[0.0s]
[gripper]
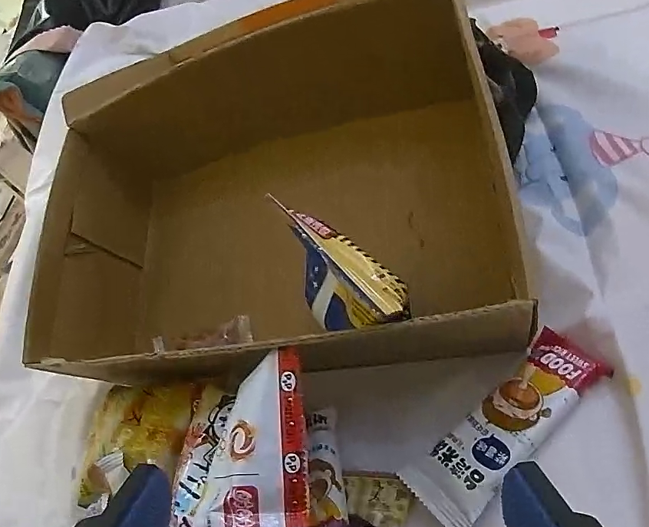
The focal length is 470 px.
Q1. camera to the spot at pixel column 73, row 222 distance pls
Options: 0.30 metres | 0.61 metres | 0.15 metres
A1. 0.30 metres

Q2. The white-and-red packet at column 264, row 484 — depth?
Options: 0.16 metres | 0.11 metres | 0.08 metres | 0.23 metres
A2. 0.16 metres

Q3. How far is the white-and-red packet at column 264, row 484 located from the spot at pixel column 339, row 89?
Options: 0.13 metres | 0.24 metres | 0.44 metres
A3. 0.24 metres

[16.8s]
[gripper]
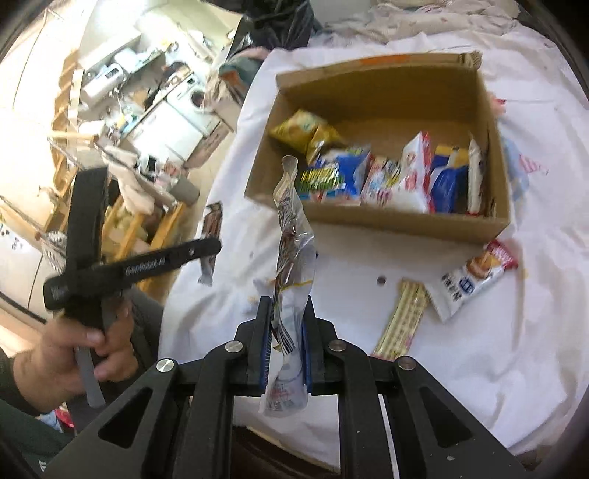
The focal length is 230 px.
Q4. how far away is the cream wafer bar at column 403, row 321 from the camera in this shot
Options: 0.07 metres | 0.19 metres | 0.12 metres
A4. 0.19 metres

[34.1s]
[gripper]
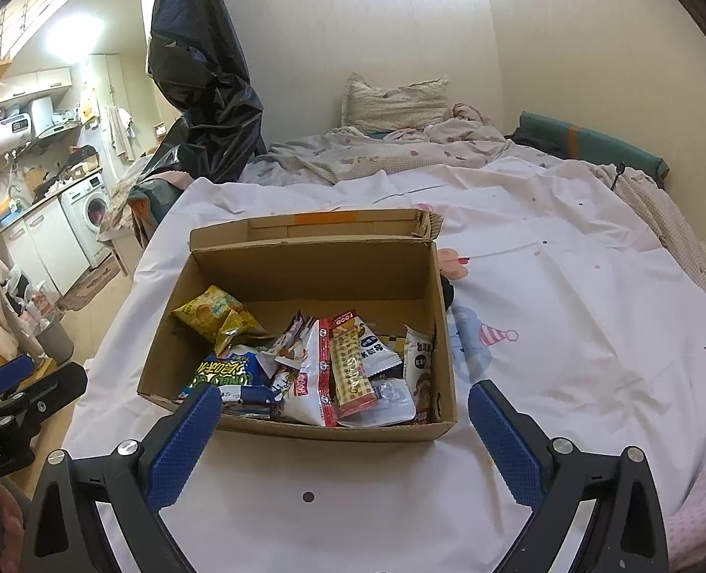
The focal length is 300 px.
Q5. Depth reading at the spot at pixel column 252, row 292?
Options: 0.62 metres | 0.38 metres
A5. 0.38 metres

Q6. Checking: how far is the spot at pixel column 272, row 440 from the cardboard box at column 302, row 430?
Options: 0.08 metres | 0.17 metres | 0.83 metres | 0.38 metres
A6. 0.08 metres

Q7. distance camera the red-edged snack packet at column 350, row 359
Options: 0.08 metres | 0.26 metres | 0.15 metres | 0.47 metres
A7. 0.26 metres

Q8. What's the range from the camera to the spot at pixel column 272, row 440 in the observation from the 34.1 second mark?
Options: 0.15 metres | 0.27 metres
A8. 0.27 metres

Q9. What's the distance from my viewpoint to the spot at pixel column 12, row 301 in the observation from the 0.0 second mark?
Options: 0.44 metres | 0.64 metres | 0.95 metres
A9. 0.44 metres

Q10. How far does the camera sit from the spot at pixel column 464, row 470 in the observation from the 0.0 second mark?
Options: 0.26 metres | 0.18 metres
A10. 0.18 metres

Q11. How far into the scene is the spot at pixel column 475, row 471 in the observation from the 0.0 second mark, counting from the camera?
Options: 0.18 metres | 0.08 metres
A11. 0.18 metres

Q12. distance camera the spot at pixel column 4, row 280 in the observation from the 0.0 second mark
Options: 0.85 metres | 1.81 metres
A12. 1.81 metres

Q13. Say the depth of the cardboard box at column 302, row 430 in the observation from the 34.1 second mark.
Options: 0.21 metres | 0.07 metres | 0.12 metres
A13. 0.21 metres

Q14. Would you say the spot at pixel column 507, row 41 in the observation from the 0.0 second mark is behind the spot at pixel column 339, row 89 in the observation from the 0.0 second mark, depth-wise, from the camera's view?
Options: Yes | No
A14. Yes

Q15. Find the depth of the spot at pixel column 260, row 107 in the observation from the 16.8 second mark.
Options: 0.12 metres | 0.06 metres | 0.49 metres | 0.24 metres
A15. 0.49 metres

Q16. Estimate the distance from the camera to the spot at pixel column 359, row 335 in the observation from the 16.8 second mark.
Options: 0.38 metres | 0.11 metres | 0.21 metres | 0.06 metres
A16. 0.21 metres

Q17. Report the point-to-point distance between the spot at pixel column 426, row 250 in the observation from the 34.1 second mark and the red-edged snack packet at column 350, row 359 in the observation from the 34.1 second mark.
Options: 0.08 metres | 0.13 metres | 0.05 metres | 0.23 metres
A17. 0.13 metres

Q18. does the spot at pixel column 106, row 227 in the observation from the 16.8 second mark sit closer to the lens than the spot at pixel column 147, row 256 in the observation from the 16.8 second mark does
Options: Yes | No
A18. No

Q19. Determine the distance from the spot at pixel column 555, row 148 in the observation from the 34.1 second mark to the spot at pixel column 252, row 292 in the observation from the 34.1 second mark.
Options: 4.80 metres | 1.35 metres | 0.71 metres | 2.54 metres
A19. 1.35 metres

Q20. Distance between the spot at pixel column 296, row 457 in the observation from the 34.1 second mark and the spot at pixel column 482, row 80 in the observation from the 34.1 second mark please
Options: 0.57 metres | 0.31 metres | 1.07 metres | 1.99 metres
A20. 1.99 metres

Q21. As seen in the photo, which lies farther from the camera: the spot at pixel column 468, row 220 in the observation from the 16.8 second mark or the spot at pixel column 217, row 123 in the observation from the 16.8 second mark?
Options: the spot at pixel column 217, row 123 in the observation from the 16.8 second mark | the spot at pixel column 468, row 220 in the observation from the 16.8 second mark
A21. the spot at pixel column 217, row 123 in the observation from the 16.8 second mark

